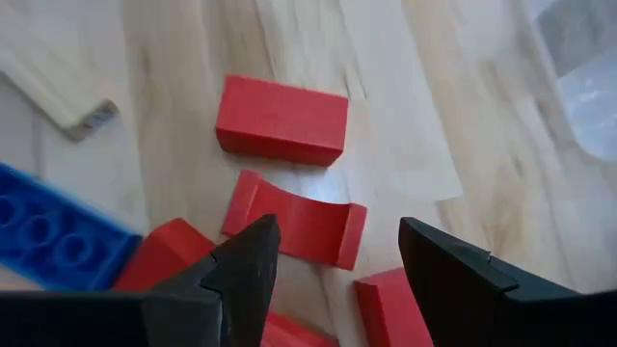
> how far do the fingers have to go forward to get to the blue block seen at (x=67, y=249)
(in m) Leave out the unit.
0.014
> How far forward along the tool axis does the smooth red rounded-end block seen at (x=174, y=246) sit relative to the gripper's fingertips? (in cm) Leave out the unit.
1.9
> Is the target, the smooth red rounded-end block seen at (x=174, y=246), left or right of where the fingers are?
left
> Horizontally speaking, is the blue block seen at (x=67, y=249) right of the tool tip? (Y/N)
N
